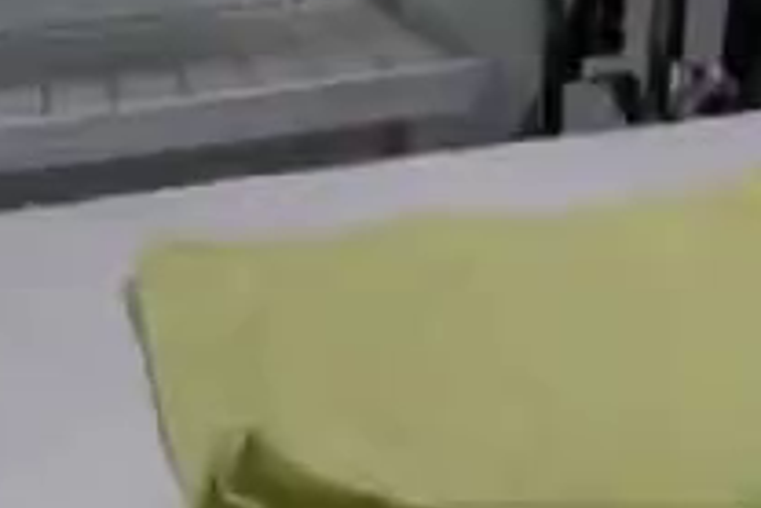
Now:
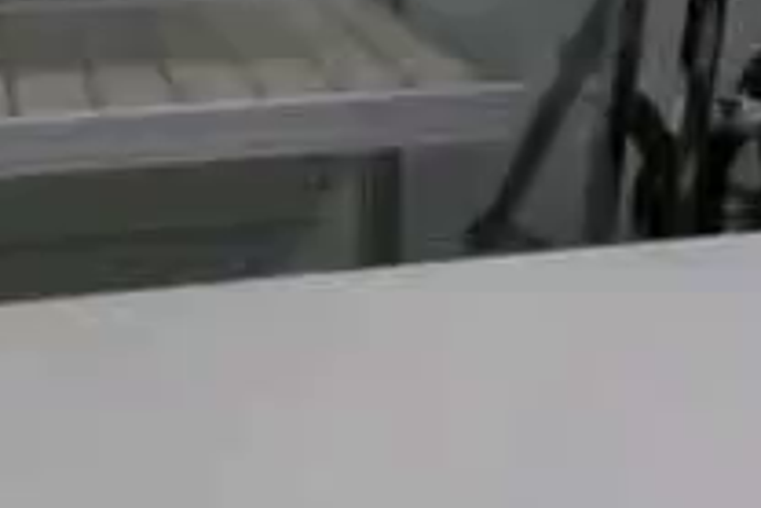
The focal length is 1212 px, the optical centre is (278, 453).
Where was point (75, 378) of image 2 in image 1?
[20, 246]
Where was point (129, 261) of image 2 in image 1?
hidden
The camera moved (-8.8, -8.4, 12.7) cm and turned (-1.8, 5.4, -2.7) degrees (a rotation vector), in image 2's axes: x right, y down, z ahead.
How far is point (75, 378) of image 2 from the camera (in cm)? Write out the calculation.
Same point in image 1: (20, 246)
Lens distortion: small
With the camera's turn undone = (20, 246) rotated by (1.8, -5.4, 2.7) degrees = (-93, 186)
Disparity in y = 186 - 378 = -192 px
Pixels from centre = 186 - 453 = -267 px
Depth = (focal length * move down - pixels from centre * move ahead) / disparity = (1212 * (-8.4) - (-267) * 12.7) / (-192) = (-10180.8 - (-3390.9)) / (-192) = -6789.9 / (-192) = 35.4 cm
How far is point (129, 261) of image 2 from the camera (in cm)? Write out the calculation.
Same point in image 1: hidden, so can't triangulate
Estimated depth ≈ 123.3 cm
